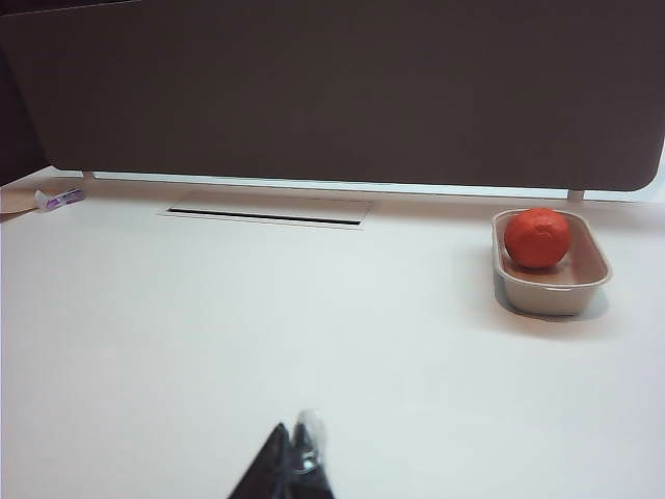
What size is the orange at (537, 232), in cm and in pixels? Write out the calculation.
True size ≈ 7.1 cm
Edge pixels: (537, 208), (537, 267)
Size in pixels = 267 − 208 = 59 px
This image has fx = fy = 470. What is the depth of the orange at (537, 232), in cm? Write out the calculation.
Distance = focal length × true size ÷ size in pixels = 470 × 7.1 ÷ 59 = 56.6 cm
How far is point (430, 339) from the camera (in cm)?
49.2
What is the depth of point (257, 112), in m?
0.834
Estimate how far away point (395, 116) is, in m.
0.758
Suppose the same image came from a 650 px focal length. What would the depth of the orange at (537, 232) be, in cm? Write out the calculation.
Distance = focal length × true size ÷ size in pixels = 650 × 7.1 ÷ 59 = 78.2 cm
